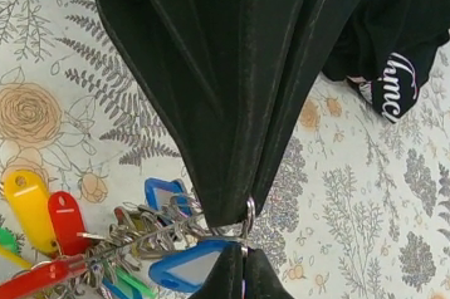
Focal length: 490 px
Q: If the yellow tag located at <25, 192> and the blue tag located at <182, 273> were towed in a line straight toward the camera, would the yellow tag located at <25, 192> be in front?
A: No
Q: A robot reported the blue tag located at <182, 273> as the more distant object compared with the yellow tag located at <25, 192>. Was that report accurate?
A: No
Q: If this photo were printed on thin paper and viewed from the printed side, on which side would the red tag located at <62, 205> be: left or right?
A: Left
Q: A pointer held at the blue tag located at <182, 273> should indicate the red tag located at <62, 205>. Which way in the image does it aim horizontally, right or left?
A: Left
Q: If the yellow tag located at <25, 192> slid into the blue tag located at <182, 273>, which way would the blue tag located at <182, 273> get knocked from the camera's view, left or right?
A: Right
